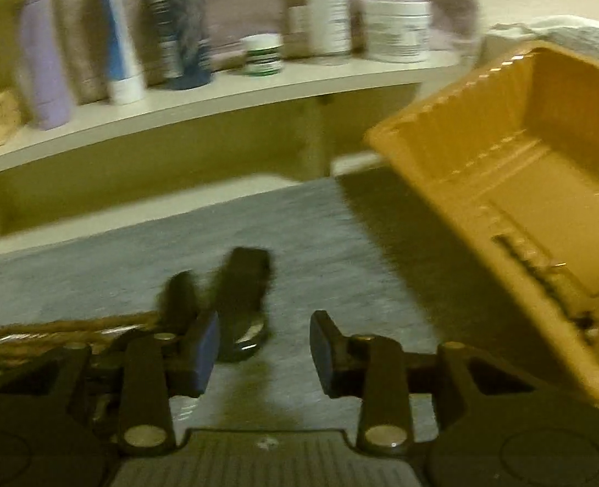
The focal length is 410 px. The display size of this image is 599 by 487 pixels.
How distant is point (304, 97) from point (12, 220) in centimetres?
32.1

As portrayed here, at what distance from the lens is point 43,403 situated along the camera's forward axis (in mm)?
62

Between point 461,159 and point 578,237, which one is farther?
point 461,159

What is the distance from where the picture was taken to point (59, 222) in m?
0.34

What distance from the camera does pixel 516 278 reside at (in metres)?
0.18

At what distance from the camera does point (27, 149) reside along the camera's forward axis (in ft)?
0.82

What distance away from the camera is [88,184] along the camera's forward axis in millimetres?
370

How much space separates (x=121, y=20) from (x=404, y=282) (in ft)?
0.90

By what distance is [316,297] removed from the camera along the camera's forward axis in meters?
0.25

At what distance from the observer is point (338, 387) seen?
96 millimetres

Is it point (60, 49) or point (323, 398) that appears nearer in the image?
point (323, 398)

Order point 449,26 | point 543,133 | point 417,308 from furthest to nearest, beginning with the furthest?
point 449,26, point 543,133, point 417,308

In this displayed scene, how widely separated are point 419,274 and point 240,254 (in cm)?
11.4

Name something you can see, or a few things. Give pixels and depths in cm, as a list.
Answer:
- ribbed mustard plastic tray [459, 129]: 32.0 cm
- dark hair clip [242, 305]: 21.2 cm
- grey woven cover [145, 256]: 28.7 cm

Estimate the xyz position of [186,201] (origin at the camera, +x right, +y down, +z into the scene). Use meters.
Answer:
(-0.102, -0.038, 0.358)

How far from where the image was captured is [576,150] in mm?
285

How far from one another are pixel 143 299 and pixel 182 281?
1.49 inches

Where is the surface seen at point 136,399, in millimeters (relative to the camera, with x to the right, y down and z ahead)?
(-30, 30, 69)
